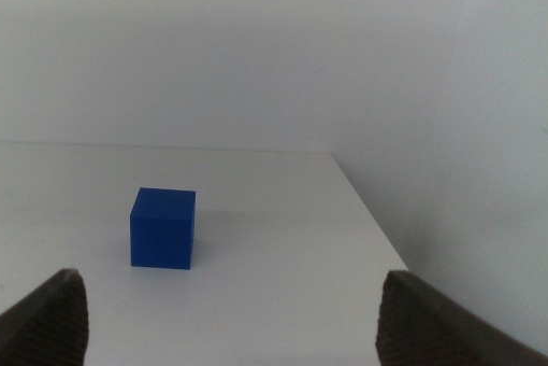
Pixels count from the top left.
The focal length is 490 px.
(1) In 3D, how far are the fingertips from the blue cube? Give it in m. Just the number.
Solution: 0.279
